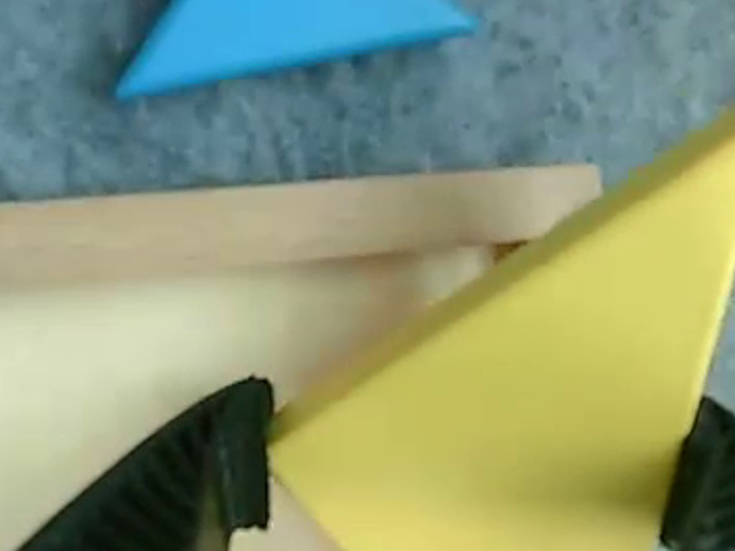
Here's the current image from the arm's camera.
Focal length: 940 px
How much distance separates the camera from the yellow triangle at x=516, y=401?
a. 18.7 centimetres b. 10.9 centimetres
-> b
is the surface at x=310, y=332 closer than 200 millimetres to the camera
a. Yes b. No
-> a
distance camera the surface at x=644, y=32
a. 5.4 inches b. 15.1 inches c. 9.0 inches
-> a
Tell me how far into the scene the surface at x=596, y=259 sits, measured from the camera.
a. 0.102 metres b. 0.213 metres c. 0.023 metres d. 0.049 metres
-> a
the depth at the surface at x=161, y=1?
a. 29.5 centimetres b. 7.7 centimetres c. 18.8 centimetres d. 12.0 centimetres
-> d
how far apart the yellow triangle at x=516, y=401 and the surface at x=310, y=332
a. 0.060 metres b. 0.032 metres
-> b
